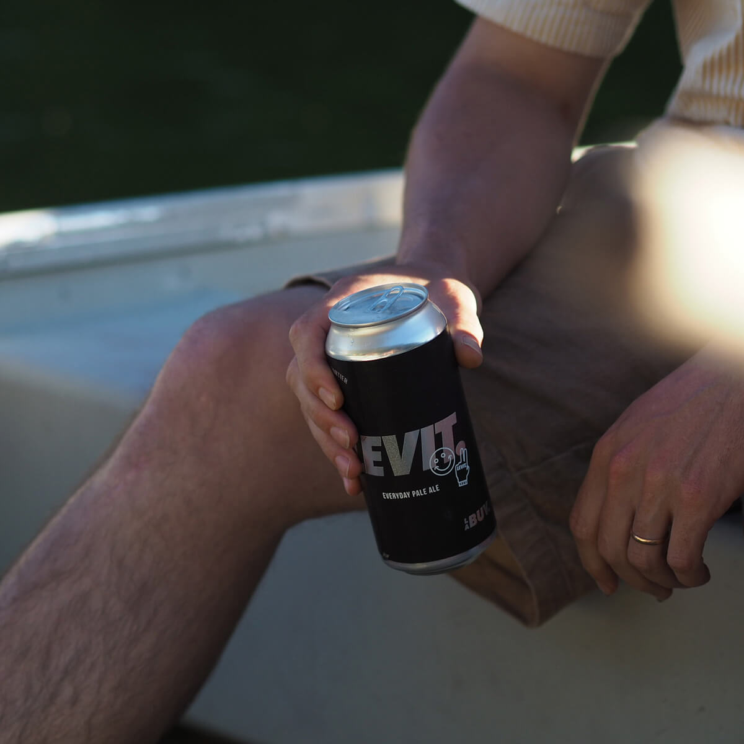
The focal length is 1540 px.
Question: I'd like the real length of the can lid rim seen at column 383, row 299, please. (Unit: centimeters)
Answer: 5.4cm

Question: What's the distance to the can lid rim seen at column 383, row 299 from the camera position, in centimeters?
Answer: 80.4cm

